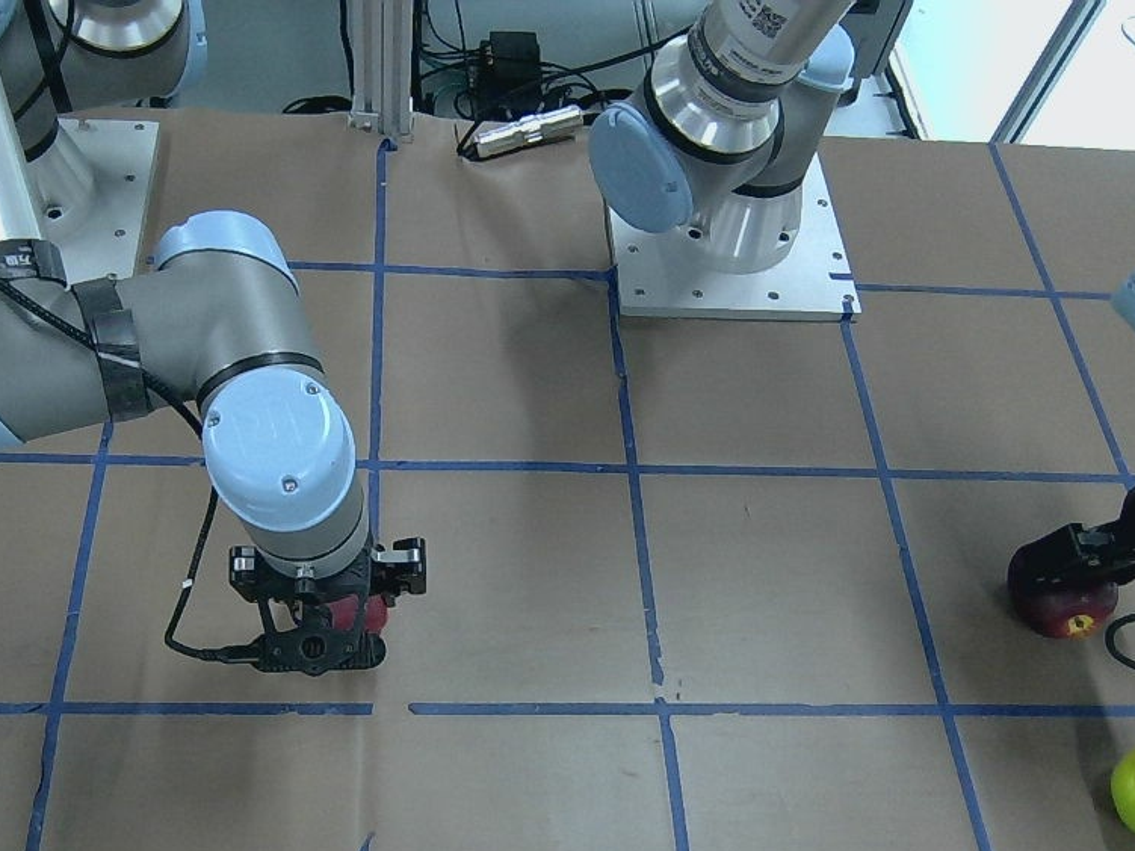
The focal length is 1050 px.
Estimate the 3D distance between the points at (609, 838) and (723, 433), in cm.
41.3
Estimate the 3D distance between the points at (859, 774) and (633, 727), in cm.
18.2
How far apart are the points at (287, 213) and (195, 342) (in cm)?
59.5
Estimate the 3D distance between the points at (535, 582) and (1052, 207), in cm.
77.8
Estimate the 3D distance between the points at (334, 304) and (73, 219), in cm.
28.1
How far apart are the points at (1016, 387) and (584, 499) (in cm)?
46.6
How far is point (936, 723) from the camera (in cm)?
86.9
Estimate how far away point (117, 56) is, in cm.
91.6
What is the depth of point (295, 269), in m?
1.08
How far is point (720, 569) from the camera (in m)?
0.94
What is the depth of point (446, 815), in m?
0.81
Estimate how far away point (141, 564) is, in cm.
91.1
